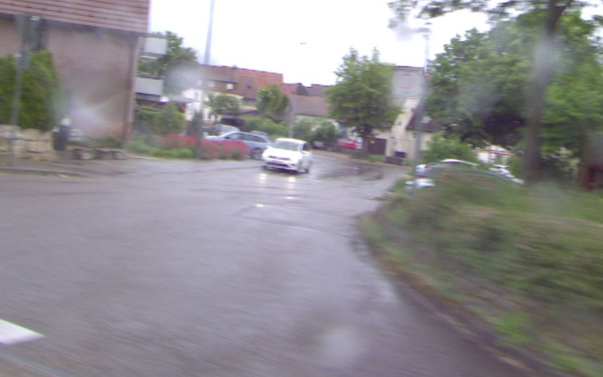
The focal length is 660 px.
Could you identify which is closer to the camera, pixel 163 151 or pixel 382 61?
pixel 163 151

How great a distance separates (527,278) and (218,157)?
94.3 feet

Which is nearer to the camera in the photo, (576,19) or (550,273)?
(550,273)

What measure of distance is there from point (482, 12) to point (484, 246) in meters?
8.76

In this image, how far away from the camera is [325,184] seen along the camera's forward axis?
89.7 ft

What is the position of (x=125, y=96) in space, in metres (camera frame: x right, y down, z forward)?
(-7.77, -3.98, 29.75)

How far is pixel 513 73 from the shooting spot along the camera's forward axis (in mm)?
38549

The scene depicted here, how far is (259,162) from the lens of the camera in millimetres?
36491

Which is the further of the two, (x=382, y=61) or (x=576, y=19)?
(x=382, y=61)

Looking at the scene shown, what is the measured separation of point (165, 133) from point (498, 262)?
3283 cm

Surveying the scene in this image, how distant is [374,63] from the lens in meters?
65.1

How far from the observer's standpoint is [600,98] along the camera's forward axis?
3250cm

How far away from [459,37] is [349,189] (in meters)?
36.9

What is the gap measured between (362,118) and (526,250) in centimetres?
6013

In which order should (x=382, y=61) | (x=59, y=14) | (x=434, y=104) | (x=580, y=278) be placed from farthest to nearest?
(x=382, y=61) → (x=434, y=104) → (x=59, y=14) → (x=580, y=278)

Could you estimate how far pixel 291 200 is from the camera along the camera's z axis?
17.7 meters

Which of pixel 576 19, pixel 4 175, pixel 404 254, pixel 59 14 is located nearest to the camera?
pixel 404 254

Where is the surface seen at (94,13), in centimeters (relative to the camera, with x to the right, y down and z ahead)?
(-911, -746, 2938)

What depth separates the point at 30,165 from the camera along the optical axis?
16931mm

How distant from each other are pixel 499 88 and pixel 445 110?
65.3 ft

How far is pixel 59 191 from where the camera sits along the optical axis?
1211 cm

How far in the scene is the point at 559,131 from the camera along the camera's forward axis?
34.5m

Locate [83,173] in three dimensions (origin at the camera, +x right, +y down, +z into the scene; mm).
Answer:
(-5745, -417, 17906)
